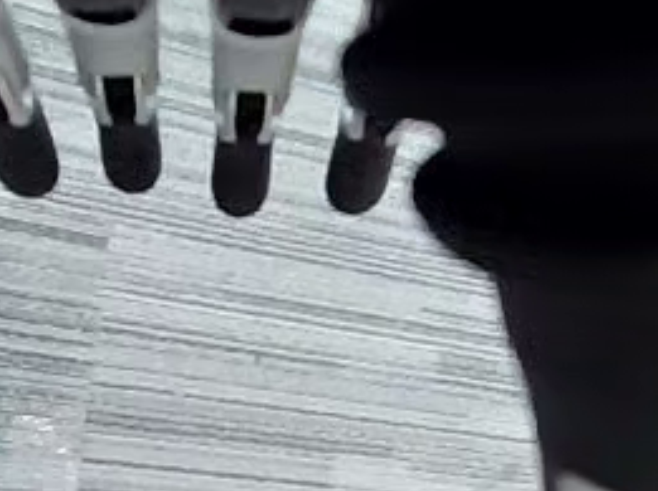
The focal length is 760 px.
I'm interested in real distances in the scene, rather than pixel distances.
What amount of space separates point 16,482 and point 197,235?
25.6 centimetres

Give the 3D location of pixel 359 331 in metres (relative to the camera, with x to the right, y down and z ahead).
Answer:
(0.026, 0.078, 0.684)

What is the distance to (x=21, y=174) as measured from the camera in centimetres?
16.7

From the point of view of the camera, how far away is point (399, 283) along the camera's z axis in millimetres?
712

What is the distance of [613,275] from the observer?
4.7 centimetres

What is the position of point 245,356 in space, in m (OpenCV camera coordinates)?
(-0.072, 0.095, 0.643)

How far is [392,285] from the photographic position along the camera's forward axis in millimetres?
708

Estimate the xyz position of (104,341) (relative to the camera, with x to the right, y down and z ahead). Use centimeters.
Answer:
(-18.8, 7.9, 61.4)

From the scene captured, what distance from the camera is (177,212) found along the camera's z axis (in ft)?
2.172

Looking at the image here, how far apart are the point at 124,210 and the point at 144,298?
80 millimetres

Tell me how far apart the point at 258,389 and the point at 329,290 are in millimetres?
111

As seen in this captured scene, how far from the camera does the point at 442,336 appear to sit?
0.711 m

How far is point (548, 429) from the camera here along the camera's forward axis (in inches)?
2.38

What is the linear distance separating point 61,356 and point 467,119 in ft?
1.825

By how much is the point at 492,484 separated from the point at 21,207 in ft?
1.553

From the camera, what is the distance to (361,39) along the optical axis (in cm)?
6.4

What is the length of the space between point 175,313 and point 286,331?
3.87 inches

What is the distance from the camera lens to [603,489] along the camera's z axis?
6.0 cm
